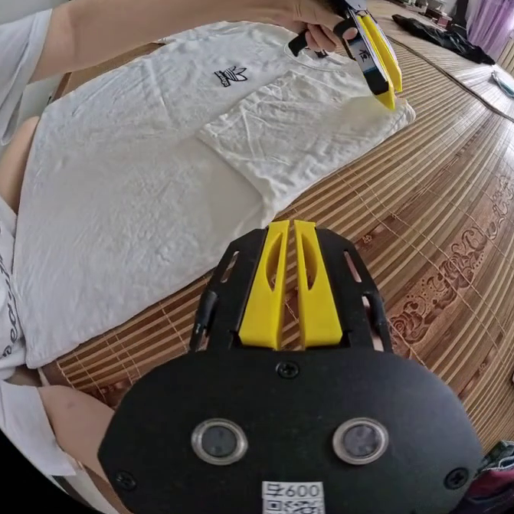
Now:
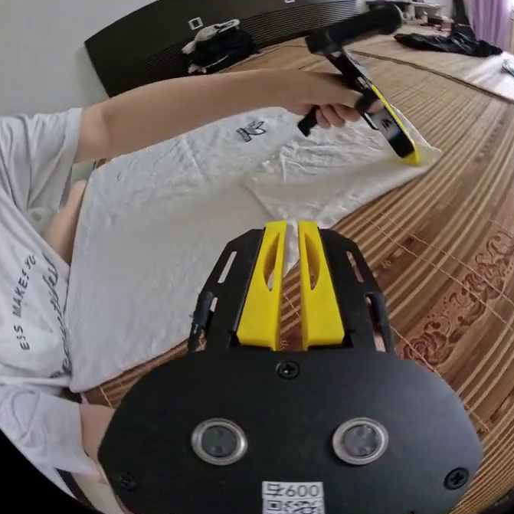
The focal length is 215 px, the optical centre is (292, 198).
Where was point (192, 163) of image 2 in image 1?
[159, 102]
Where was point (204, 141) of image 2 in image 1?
[176, 79]
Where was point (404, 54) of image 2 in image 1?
[400, 36]
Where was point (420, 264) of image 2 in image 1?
[401, 244]
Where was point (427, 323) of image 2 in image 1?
[407, 303]
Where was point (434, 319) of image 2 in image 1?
[413, 300]
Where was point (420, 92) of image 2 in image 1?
[412, 76]
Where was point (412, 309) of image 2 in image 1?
[392, 288]
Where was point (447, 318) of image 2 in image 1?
[424, 300]
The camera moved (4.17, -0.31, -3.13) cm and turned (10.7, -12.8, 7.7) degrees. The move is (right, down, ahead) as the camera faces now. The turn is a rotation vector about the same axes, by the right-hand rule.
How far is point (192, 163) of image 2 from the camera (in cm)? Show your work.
Same point in image 1: (159, 102)
Lens distortion: too large to triangulate
Depth by eye ≈ 51.1 cm
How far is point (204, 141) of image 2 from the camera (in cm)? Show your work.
Same point in image 1: (176, 79)
Lens distortion: too large to triangulate
Depth by eye ≈ 56.7 cm
